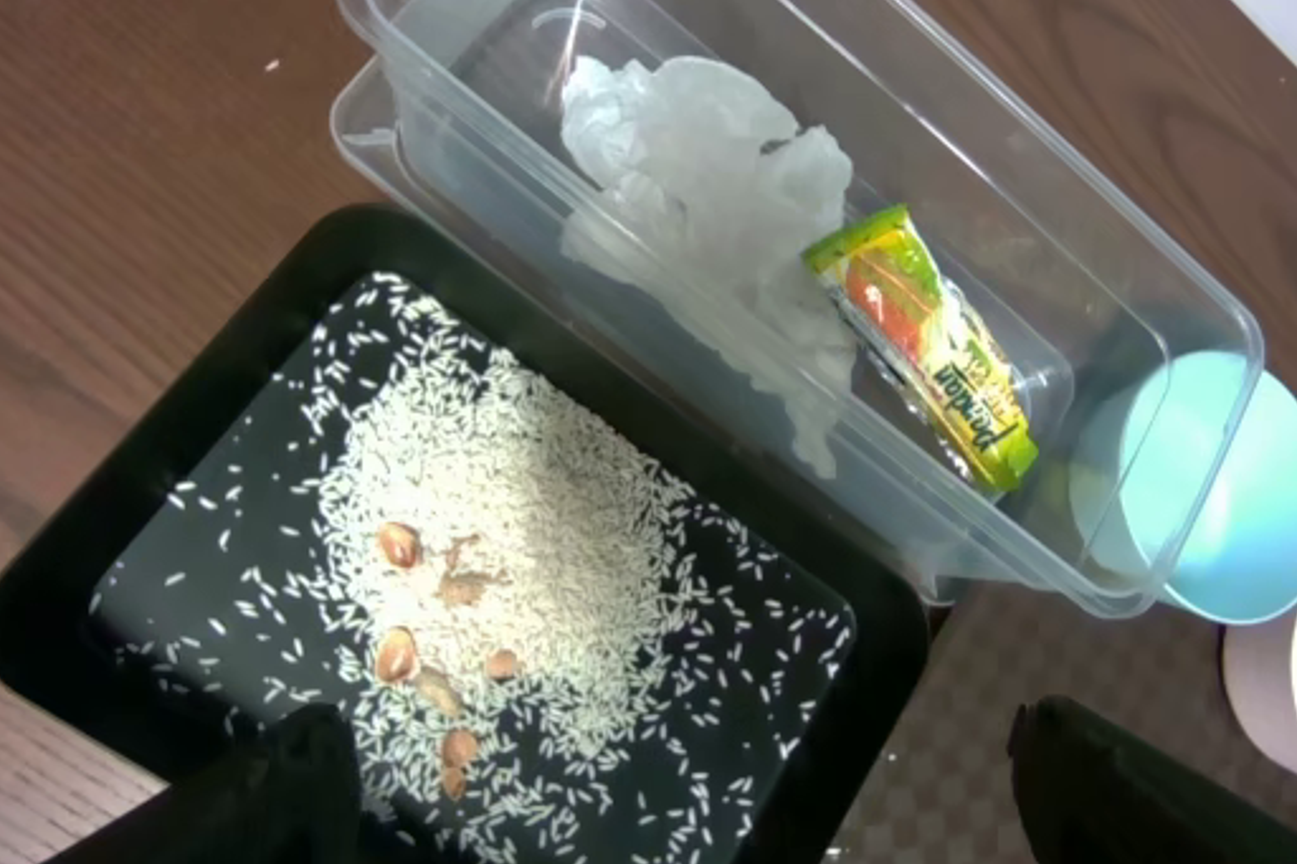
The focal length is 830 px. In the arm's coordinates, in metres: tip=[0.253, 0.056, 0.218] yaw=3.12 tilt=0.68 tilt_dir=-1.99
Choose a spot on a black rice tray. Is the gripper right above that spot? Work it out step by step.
Black rice tray: at (677, 738)
Spot straight below the gripper: (495, 633)
Gap right in the picture ≈ 0.072 m
Gap up in the picture ≈ -0.040 m
Picture right, in the arm's axes = (cos(yaw), sin(yaw)) = (cos(3.12), sin(3.12)) = (-1.000, 0.022)
Picture up, in the arm's axes = (-sin(yaw), cos(yaw)) = (-0.022, -1.000)
Move = gap right × picture right + gap up × picture up = 0.072 × (-1.000, 0.022) + (-0.040) × (-0.022, -1.000) = (-0.071, 0.042) m
Target = tip + move = (0.253, 0.056) + (-0.071, 0.042) = (0.182, 0.098) m
Length of the move = √((-0.071)² + 0.042²) = 0.082 m
Lined up (within 0.02 m)? 0.082 ≥ 0.02, so no
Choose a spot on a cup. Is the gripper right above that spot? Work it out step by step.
Cup: at (1245, 568)
Spot straight below the gripper: (495, 633)
Gap right in the picture ≈ 0.334 m
Gap up in the picture ≈ 0.030 m
Picture right, in the arm's axes = (cos(yaw), sin(yaw)) = (cos(3.12), sin(3.12)) = (-1.000, 0.022)
Picture up, in the arm's axes = (-sin(yaw), cos(yaw)) = (-0.022, -1.000)
Move = gap right × picture right + gap up × picture up = 0.334 × (-1.000, 0.022) + 0.030 × (-0.022, -1.000) = (-0.335, -0.023) m
Target = tip + move = (0.253, 0.056) + (-0.335, -0.023) = (-0.082, 0.033) m
Length of the move = √((-0.335)² + (-0.023)²) = 0.336 m
Lined up (within 0.02 m)? 0.336 ≥ 0.02, so no
